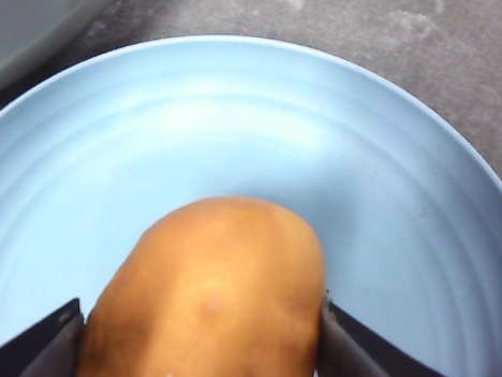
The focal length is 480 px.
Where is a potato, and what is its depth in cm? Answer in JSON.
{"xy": [200, 343], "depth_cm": 9.5}
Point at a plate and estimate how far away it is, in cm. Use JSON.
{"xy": [157, 126], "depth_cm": 17.2}
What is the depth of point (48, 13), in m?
0.147
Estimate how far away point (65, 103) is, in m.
0.163
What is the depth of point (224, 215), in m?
0.112
